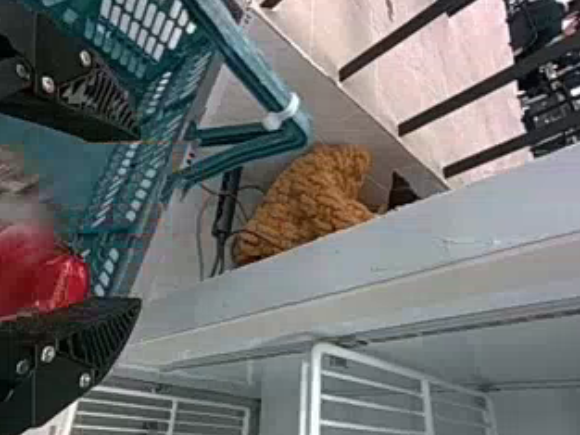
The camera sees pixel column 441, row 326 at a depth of 11 inches.
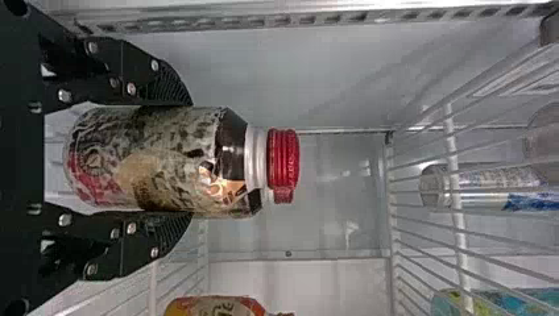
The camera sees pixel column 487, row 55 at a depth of 8 inches.
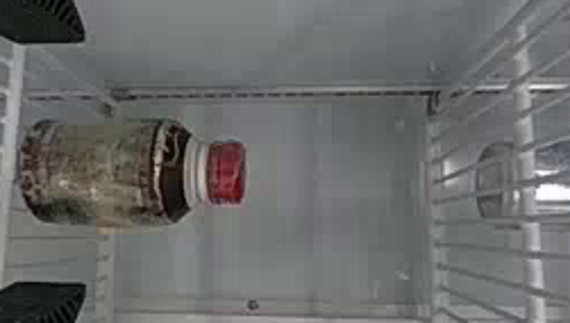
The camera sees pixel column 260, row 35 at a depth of 12 inches.
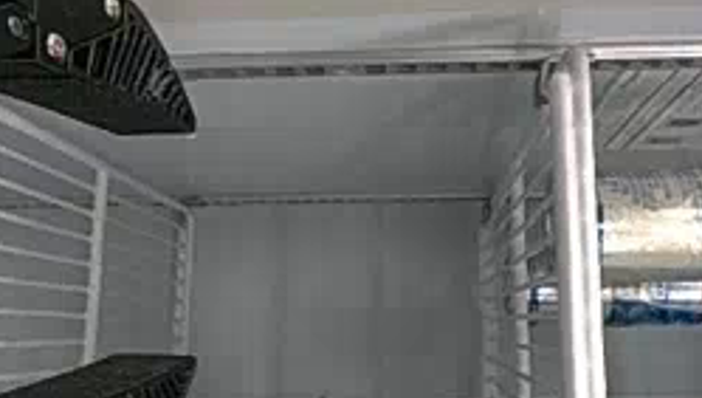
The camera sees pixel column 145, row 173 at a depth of 19 inches.
